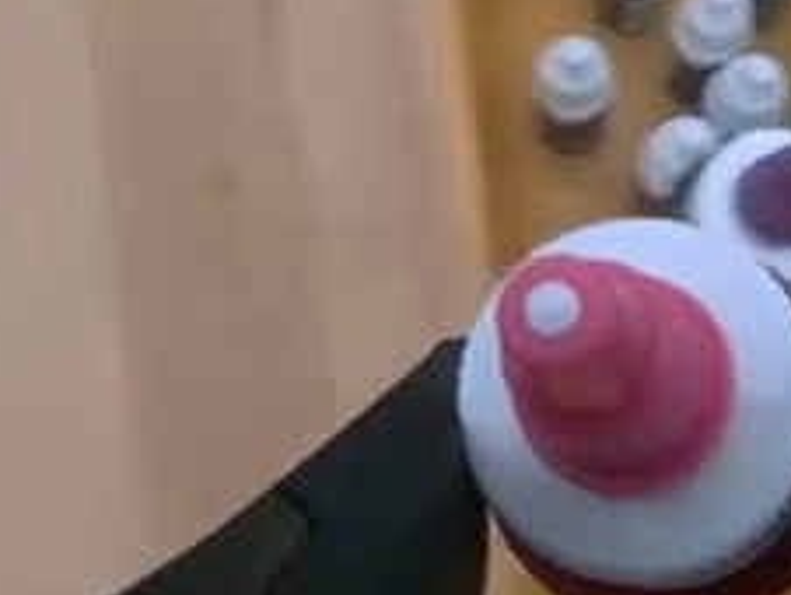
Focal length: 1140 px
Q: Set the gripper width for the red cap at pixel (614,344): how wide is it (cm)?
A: I'd put it at 1.6 cm.
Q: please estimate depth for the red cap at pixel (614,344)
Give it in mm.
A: That's 75 mm.
